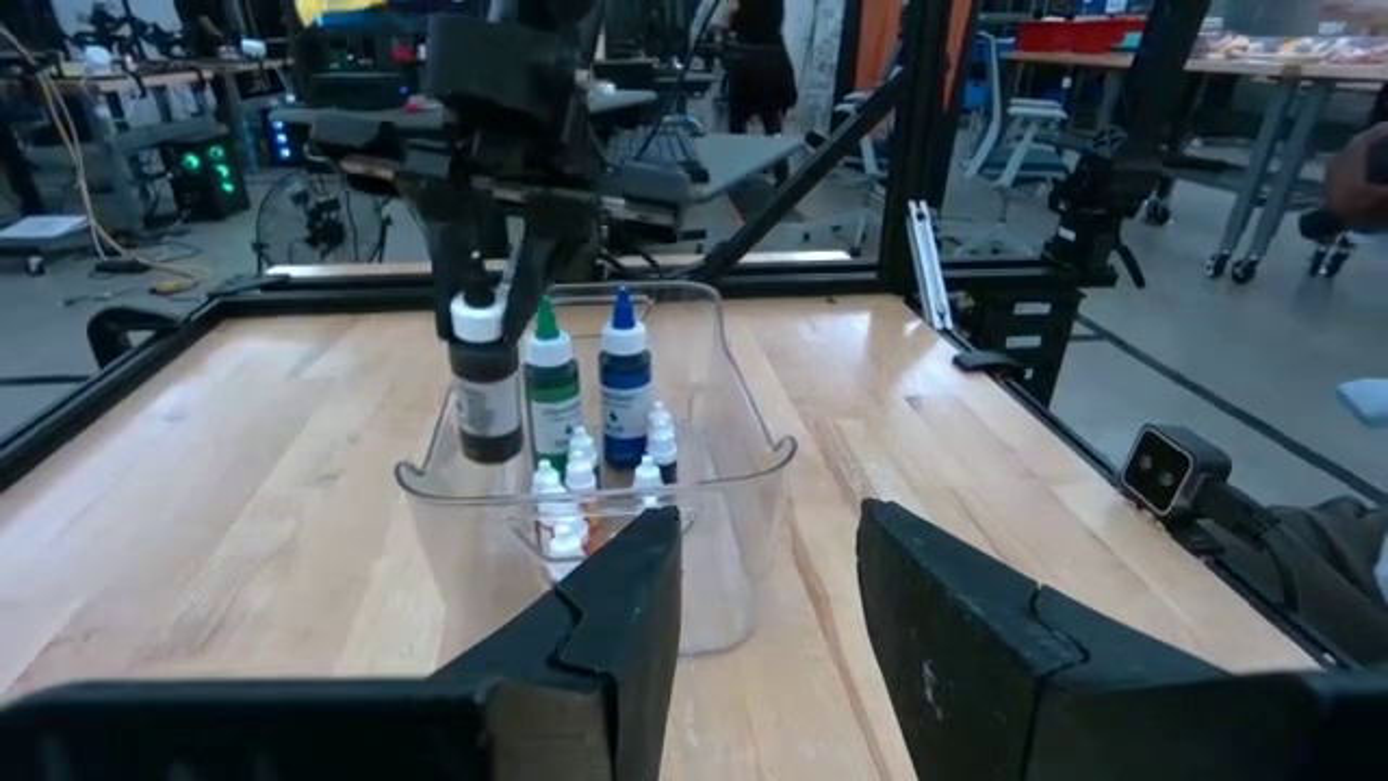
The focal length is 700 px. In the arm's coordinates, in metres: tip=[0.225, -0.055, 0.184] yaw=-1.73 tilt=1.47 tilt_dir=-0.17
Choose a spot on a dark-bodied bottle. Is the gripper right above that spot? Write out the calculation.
Dark-bodied bottle: at (489, 387)
Spot straight below the gripper: below the picture
Gap right in the picture ≈ -0.108 m
Gap up in the picture ≈ 0.213 m
Picture right, in the arm's axes = (cos(yaw), sin(yaw)) = (cos(-1.73), sin(-1.73)) = (-0.159, -0.987)
Picture up, in the arm's axes = (-sin(yaw), cos(yaw)) = (0.987, -0.159)
Move = gap right * picture right + gap up * picture up = -0.108 * (-0.159, -0.987) + 0.213 * (0.987, -0.159) = (0.227, 0.073) m
New position = tip + move = (0.225, -0.055) + (0.227, 0.073) = (0.452, 0.018) m
Length of the move = sqrt(0.227^2 + 0.073^2) = 0.238 m
Lined up (within 0.02 m)? 0.238 >= 0.02, so no
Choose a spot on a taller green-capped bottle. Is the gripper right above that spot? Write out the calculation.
Taller green-capped bottle: at (554, 385)
Spot straight below the gripper: below the picture
Gap right in the picture ≈ -0.088 m
Gap up in the picture ≈ 0.265 m
Picture right, in the arm's axes = (cos(yaw), sin(yaw)) = (cos(-1.73), sin(-1.73)) = (-0.159, -0.987)
Picture up, in the arm's axes = (-sin(yaw), cos(yaw)) = (0.987, -0.159)
Move = gap right * picture right + gap up * picture up = -0.088 * (-0.159, -0.987) + 0.265 * (0.987, -0.159) = (0.276, 0.045) m
New position = tip + move = (0.225, -0.055) + (0.276, 0.045) = (0.501, -0.010) m
Length of the move = sqrt(0.276^2 + 0.045^2) = 0.280 m
Lined up (within 0.02 m)? 0.280 >= 0.02, so no
